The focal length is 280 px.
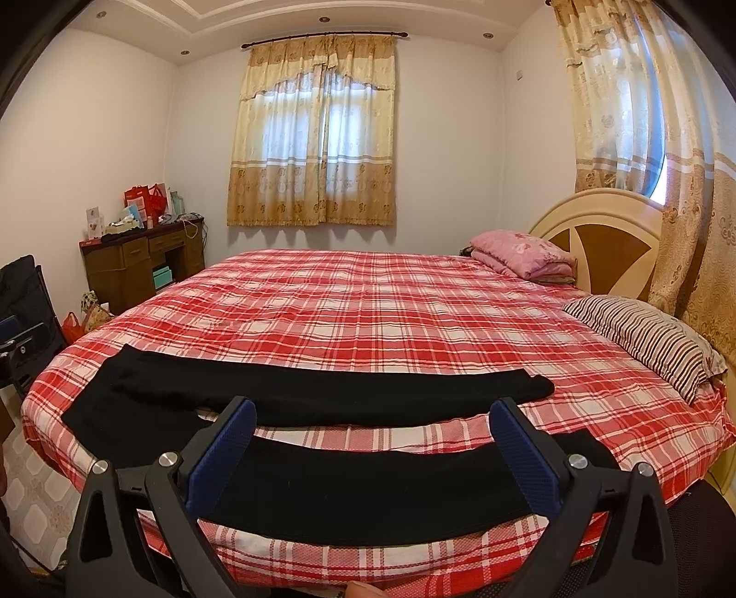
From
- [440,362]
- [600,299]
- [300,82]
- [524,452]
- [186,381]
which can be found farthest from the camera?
[300,82]

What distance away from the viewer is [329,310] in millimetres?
728

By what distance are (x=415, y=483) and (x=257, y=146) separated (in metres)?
2.52

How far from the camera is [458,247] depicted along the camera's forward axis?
2.31 metres

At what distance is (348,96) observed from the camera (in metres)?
1.89

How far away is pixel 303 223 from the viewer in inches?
87.92

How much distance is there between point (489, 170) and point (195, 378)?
8.069 feet

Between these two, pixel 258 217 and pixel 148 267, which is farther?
pixel 258 217

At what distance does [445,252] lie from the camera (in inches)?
91.65

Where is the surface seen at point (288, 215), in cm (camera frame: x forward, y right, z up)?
(220.9, -65.5, 69.3)

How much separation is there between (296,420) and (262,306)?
0.47m

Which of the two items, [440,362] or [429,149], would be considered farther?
[429,149]

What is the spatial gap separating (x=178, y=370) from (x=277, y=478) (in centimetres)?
28.4

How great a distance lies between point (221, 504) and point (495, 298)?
92.2 cm

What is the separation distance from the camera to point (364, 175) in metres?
2.11

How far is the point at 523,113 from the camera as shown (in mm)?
1572

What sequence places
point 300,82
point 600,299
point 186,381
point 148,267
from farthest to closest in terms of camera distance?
point 300,82 → point 148,267 → point 600,299 → point 186,381

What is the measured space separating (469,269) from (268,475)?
1211mm

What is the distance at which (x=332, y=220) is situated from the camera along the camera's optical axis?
2.23 metres

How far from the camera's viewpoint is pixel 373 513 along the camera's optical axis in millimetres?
219

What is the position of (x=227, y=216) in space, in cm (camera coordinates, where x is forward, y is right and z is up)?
(218.7, -122.2, 73.8)

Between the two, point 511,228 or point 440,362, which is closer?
point 440,362

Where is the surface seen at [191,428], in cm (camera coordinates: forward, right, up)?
(30.0, -24.1, -17.1)
